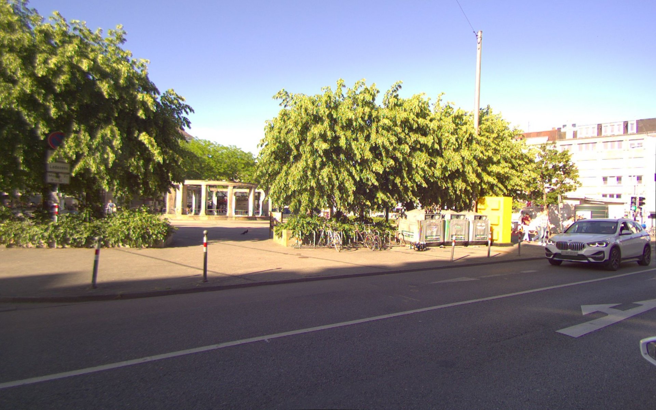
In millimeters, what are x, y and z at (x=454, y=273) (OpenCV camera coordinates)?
(3294, 1683, 8918)

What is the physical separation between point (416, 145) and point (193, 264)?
11.4 metres

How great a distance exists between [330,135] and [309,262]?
5921 mm

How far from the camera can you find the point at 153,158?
38.6 feet

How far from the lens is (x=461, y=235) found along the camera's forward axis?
1574cm

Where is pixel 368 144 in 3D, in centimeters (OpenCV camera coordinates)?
(158, -257, 1416)

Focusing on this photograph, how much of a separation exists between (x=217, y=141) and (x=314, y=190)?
2397 inches

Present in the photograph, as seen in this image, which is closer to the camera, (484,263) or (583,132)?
(484,263)

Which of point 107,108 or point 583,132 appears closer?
point 107,108

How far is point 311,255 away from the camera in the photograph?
1088 centimetres

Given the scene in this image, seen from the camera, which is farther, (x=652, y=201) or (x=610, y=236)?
(x=652, y=201)

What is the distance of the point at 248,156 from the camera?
6201 centimetres

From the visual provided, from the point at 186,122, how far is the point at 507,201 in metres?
15.7

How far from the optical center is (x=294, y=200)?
47.1 ft

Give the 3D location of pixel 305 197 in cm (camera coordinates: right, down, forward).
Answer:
(-103, -39, 1392)

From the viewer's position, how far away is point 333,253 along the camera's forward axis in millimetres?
11558

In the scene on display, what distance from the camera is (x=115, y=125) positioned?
11.5 metres

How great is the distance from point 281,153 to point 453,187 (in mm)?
9376

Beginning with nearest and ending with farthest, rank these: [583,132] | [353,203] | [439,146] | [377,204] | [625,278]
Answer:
1. [625,278]
2. [353,203]
3. [439,146]
4. [377,204]
5. [583,132]

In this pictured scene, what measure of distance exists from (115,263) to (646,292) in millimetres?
11774

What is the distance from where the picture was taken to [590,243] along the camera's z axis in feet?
34.6

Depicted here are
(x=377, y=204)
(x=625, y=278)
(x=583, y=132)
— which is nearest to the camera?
(x=625, y=278)

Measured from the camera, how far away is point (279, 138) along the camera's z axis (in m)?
13.5
